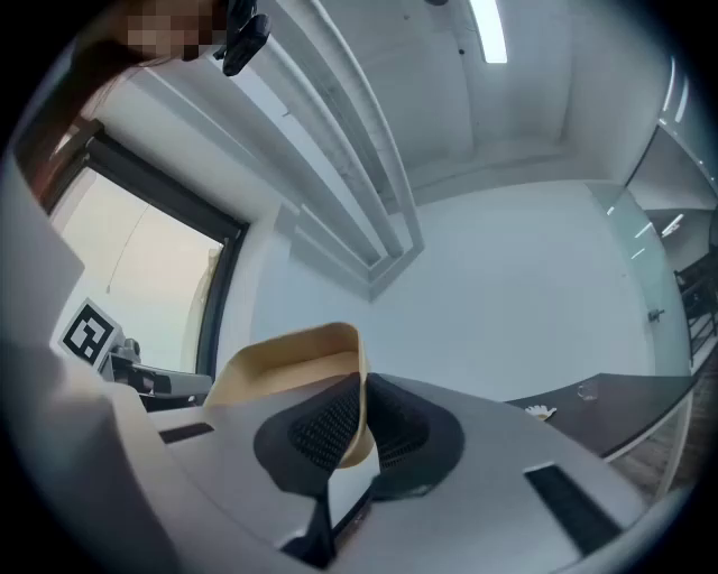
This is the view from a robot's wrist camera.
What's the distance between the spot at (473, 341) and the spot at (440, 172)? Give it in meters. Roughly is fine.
2.0 m.
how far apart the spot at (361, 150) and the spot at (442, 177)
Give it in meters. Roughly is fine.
1.1 m.
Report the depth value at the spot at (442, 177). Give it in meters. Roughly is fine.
1.8 m.
